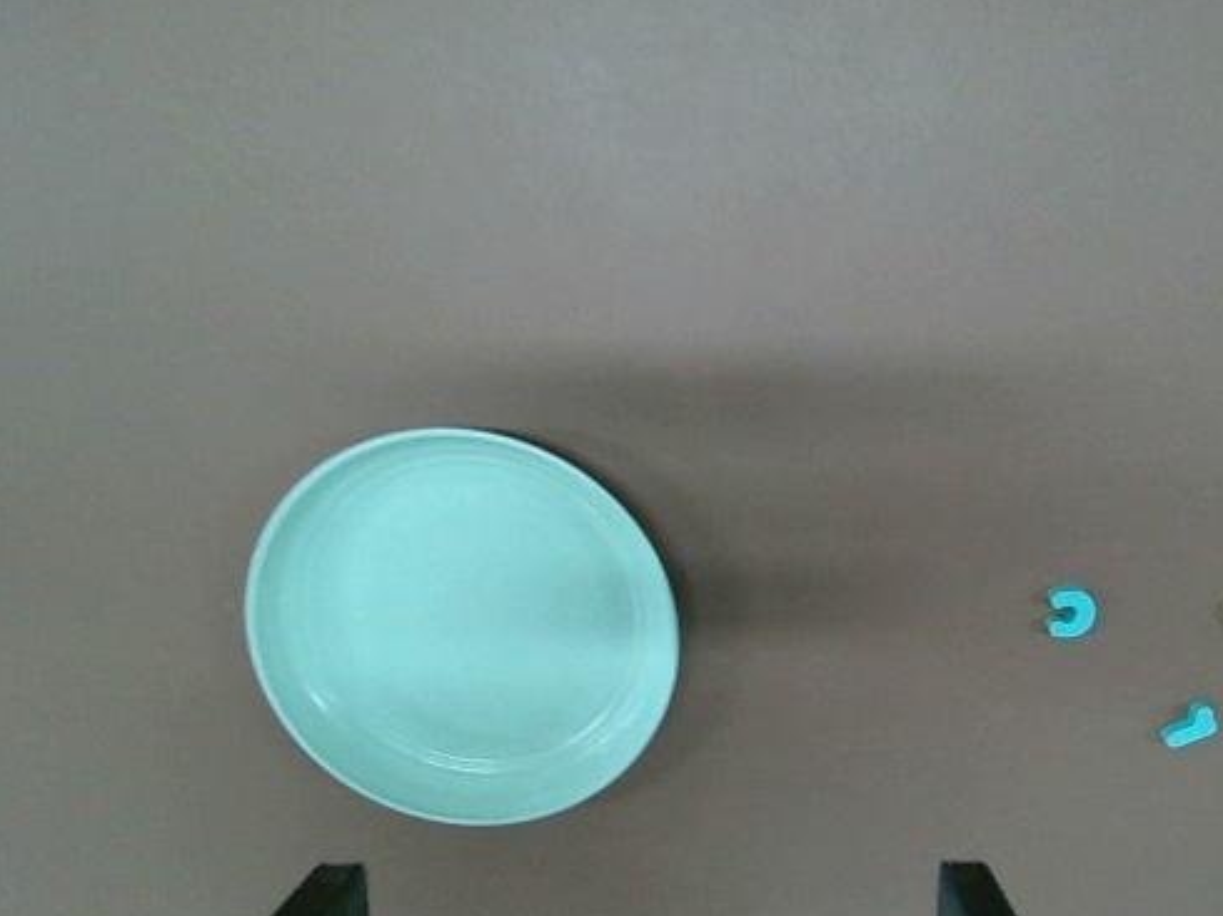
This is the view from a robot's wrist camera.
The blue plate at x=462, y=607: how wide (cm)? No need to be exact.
around 20 cm
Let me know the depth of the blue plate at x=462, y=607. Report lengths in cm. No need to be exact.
around 46 cm
